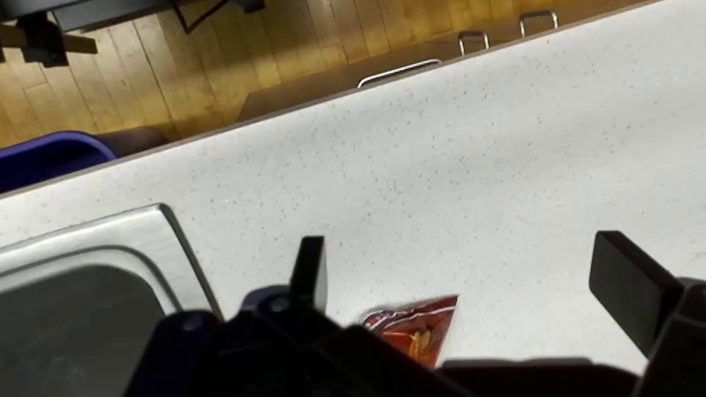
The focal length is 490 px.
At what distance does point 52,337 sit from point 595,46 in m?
0.682

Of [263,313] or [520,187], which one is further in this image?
[520,187]

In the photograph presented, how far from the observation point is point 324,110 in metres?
0.446

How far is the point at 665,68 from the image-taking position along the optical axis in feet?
1.590

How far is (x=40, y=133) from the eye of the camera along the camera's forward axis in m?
1.228

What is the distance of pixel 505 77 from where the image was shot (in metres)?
0.463

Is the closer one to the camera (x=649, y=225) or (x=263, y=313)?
(x=263, y=313)

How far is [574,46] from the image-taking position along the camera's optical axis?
464 millimetres

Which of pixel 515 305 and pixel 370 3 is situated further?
pixel 370 3

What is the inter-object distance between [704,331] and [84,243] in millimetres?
467

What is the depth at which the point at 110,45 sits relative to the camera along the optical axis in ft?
3.931

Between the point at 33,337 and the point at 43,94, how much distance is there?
0.823 m

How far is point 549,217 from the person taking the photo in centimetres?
51.5

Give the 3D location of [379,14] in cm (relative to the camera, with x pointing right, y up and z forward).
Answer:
(6.7, 47.1, 126.2)

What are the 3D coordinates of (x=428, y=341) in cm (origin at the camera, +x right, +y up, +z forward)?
(7.5, -14.1, 48.6)

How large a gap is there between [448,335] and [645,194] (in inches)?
10.29

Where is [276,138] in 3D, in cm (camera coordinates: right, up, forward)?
(-6.9, 5.4, 44.6)

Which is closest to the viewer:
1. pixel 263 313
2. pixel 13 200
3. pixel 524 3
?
pixel 263 313

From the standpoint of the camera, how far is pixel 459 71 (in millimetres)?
455

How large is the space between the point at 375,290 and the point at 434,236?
83mm

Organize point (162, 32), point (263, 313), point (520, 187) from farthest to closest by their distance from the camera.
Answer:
1. point (162, 32)
2. point (520, 187)
3. point (263, 313)

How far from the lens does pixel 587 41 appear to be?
18.31 inches

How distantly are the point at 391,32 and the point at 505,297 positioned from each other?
3.015 feet
